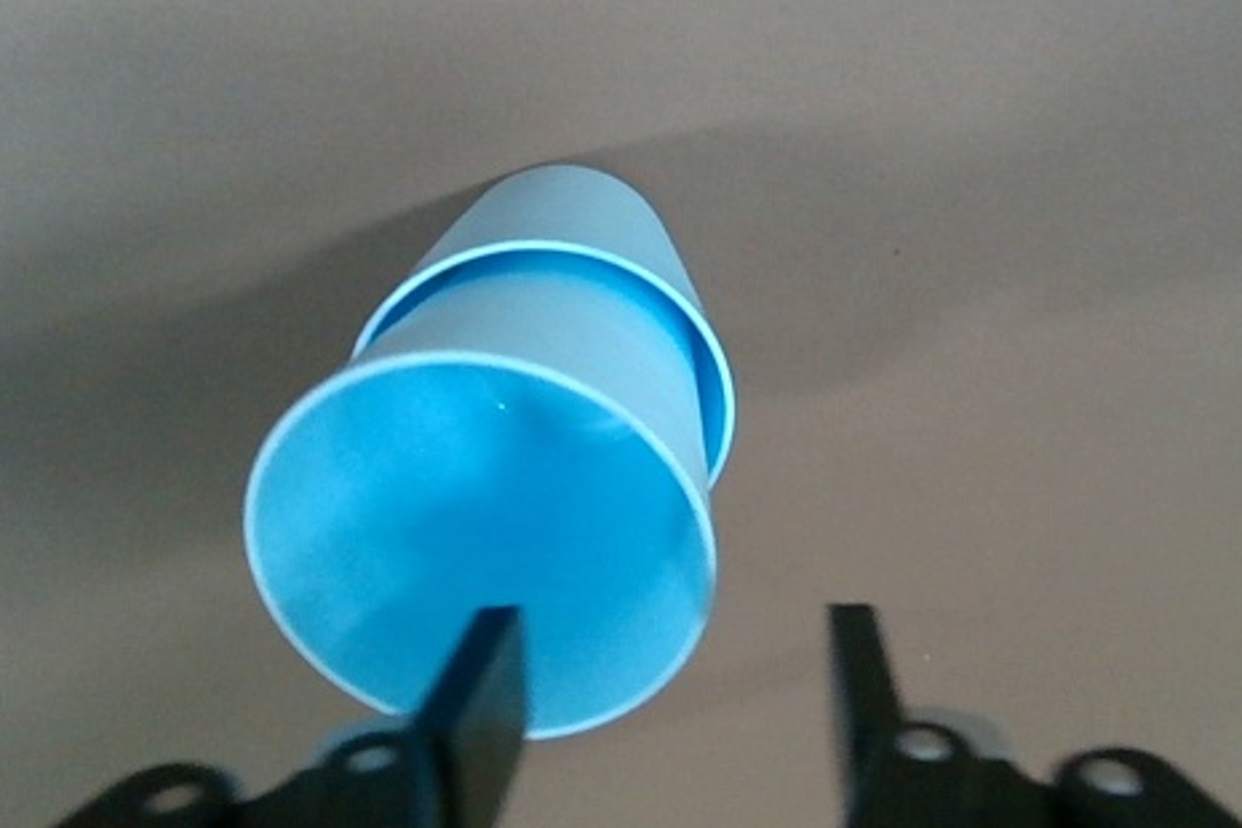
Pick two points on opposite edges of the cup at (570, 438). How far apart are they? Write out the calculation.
Actual size ≈ 9.3 cm
Edges: (350, 693), (695, 295)
Size in pixels = √((695 − 350)² + (693 − 295)²) = 527 px
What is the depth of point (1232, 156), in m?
0.285
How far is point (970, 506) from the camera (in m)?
0.324
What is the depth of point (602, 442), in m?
0.257
